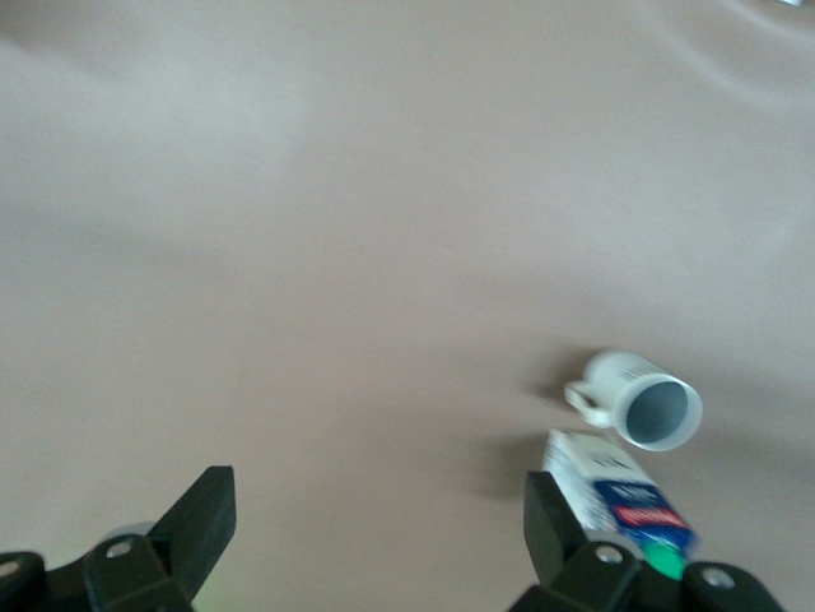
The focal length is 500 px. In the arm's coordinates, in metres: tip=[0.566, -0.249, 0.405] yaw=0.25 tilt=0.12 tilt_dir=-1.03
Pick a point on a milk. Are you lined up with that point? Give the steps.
Milk: at (625, 497)
Where the gripper would land: (390, 293)
Offset right in the image ≈ 0.230 m
Offset up in the image ≈ -0.188 m
Image right, in the arm's axes = (cos(yaw), sin(yaw)) = (cos(0.25), sin(0.25)) = (0.969, 0.247)
Image up, in the arm's axes = (-sin(yaw), cos(yaw)) = (-0.247, 0.969)
Move = offset right × image right + offset up × image up = 0.230 × (0.969, 0.247) + (-0.188) × (-0.247, 0.969) = (0.269, -0.125) m
Goal = tip + move = (0.566, -0.249) + (0.269, -0.125) = (0.835, -0.374) m
Length of the move = √(0.269² + (-0.125)²) = 0.297 m
Lined up (within 0.02 m)? 0.297 ≥ 0.02, so no
